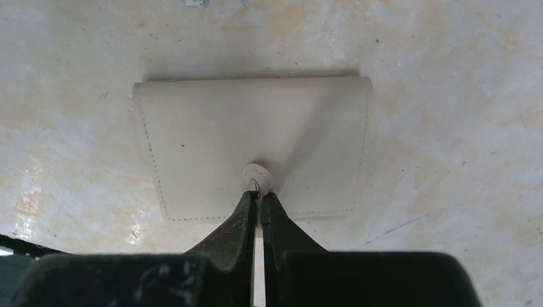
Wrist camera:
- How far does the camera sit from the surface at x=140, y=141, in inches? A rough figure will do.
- about 6 in
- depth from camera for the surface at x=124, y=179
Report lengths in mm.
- about 158 mm
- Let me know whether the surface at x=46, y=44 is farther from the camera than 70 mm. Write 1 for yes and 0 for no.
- 1
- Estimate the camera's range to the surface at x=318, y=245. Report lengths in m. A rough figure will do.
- about 0.08 m
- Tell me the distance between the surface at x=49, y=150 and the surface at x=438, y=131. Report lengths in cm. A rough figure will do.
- about 20 cm
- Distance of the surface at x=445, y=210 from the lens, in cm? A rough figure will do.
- about 18 cm
